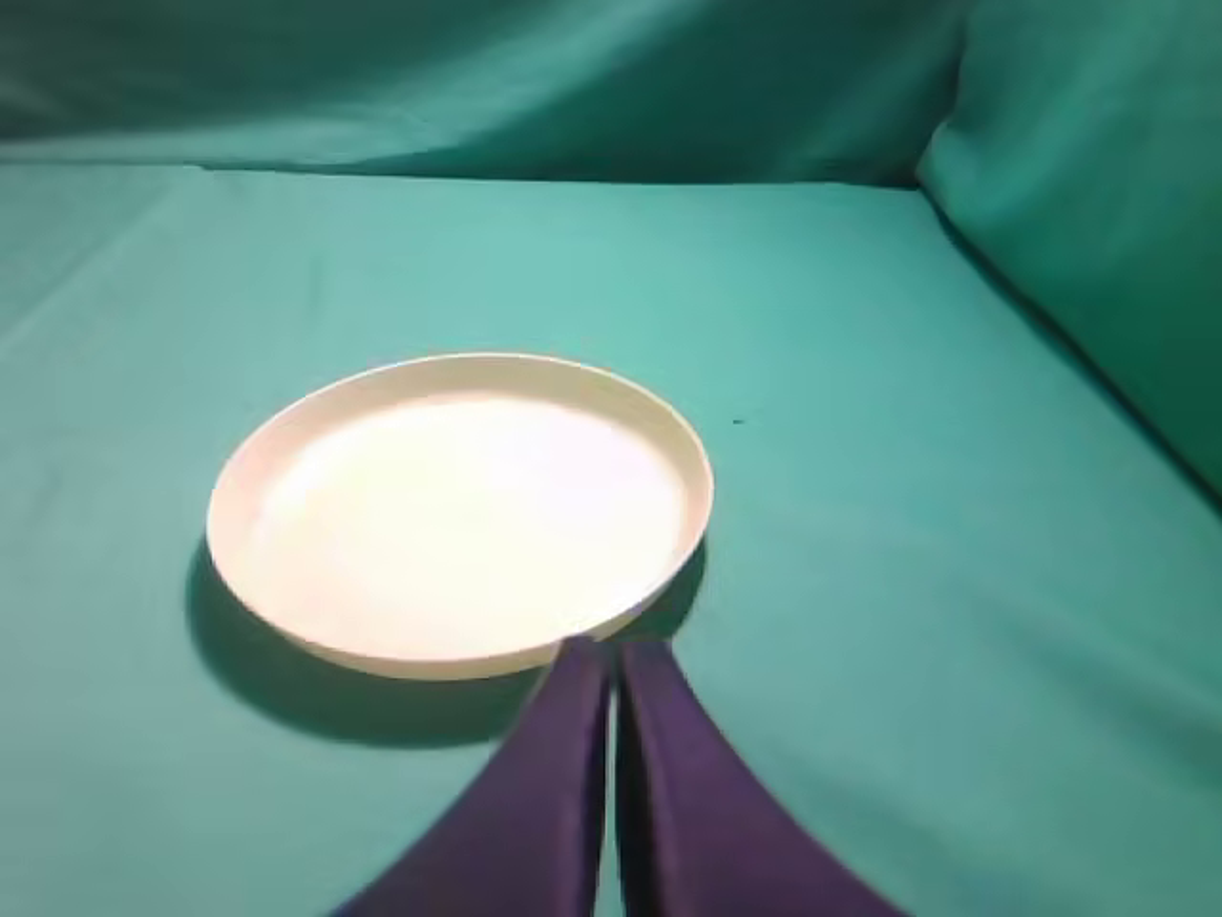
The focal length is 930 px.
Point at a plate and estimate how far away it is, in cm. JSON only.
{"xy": [461, 505], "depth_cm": 37.7}
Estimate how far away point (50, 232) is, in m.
0.610
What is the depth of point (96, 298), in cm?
53.1
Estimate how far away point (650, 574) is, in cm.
34.0
